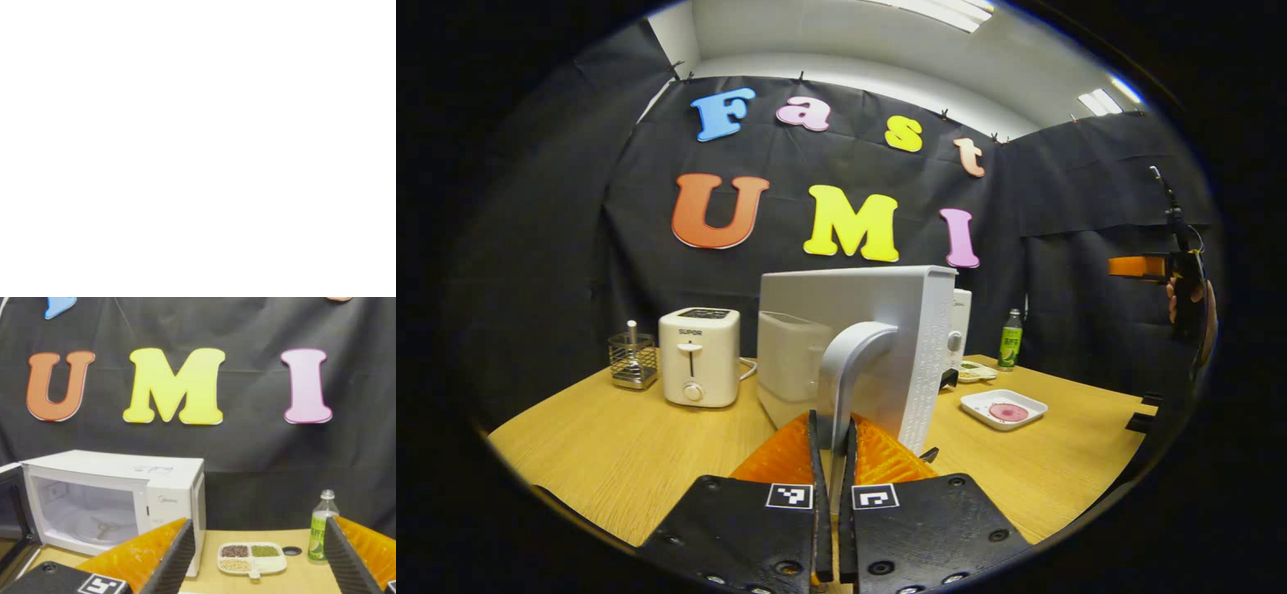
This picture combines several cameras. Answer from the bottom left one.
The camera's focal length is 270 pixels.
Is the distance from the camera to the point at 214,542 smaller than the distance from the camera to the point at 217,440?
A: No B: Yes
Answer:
B
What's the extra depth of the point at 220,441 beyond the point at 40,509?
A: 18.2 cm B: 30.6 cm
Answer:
B
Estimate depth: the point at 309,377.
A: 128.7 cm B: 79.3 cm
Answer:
B
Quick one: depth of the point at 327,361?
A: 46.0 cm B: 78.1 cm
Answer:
B
